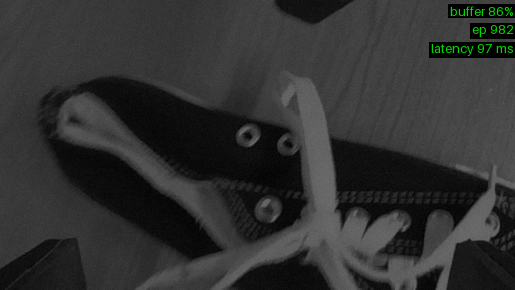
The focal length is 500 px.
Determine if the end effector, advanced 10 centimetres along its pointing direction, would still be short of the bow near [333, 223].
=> Nope
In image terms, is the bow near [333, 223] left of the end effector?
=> Nope
